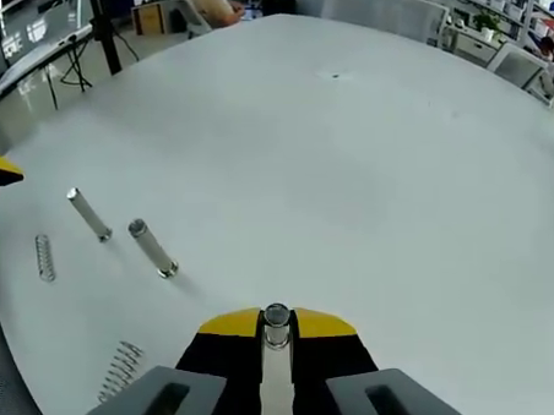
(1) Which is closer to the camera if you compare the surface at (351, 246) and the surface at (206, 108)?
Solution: the surface at (351, 246)
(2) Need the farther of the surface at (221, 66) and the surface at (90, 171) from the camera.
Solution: the surface at (221, 66)
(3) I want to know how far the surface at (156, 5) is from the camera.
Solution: 3.45 meters
